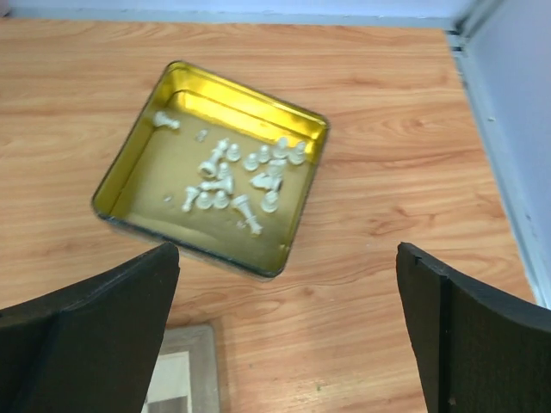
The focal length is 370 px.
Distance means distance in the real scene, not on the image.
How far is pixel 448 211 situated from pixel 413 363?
0.573 feet

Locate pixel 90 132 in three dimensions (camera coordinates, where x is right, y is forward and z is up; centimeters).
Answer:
(-18.7, 38.9, 7.5)

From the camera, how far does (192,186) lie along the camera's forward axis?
0.38 metres

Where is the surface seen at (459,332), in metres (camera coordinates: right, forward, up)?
(0.045, 0.088, -0.031)

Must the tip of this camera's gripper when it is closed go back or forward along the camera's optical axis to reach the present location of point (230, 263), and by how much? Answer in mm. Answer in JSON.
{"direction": "forward", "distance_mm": 182}

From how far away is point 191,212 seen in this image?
372 millimetres

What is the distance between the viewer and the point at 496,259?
409 millimetres

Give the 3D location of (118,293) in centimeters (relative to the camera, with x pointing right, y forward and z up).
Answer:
(-4.2, 10.3, -2.3)

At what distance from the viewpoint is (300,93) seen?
1.449 ft

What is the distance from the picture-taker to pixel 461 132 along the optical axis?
458mm

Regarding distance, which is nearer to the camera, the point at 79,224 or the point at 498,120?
the point at 79,224

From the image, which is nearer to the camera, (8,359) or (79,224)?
(8,359)

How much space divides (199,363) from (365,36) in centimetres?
43.9

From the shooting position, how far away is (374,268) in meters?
0.39

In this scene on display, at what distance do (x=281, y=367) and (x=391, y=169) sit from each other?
24.7cm

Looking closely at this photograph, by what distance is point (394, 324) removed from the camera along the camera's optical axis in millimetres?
369

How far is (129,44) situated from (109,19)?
43 mm

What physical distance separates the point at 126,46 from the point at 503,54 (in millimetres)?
494

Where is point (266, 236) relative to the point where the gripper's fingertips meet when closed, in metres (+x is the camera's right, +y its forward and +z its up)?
(-0.013, 0.225, -0.011)

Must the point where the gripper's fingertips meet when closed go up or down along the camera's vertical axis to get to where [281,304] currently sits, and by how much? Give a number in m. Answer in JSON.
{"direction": "down", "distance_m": 0.076}

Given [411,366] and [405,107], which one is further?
[405,107]

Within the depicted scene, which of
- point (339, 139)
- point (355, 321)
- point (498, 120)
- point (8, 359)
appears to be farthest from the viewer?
point (498, 120)

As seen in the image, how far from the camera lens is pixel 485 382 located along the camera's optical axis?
7.5cm

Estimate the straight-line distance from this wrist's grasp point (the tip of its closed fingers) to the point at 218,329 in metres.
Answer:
0.23

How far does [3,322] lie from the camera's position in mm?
74

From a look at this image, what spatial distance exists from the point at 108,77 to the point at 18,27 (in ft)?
0.36

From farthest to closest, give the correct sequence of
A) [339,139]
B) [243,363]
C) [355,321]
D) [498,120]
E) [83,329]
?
[498,120] → [339,139] → [355,321] → [243,363] → [83,329]
